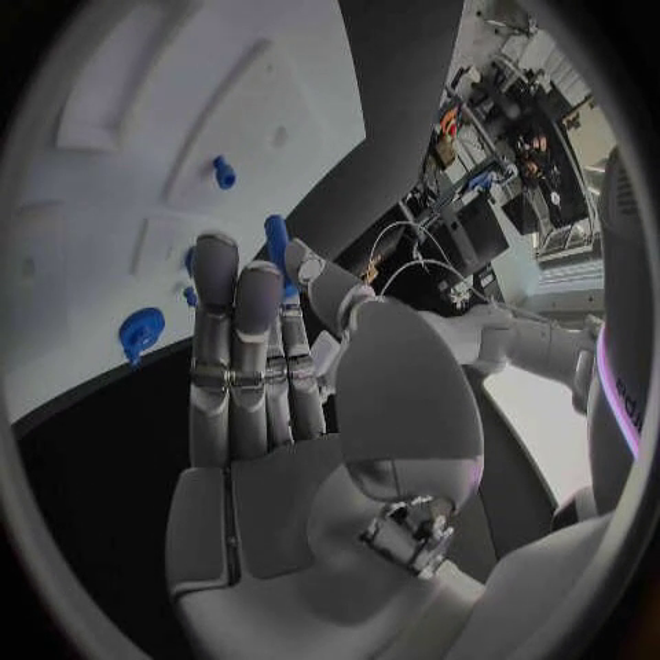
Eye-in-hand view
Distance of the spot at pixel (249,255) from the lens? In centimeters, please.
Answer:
Maybe 24.7 centimeters.
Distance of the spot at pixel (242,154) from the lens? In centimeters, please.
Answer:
Maybe 11.0 centimeters.
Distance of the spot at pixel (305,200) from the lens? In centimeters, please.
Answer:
Maybe 23.2 centimeters.
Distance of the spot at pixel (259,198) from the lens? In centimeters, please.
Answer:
Maybe 16.6 centimeters.
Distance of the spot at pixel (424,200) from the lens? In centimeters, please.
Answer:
Maybe 159.6 centimeters.
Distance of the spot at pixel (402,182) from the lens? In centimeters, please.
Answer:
Maybe 37.9 centimeters.
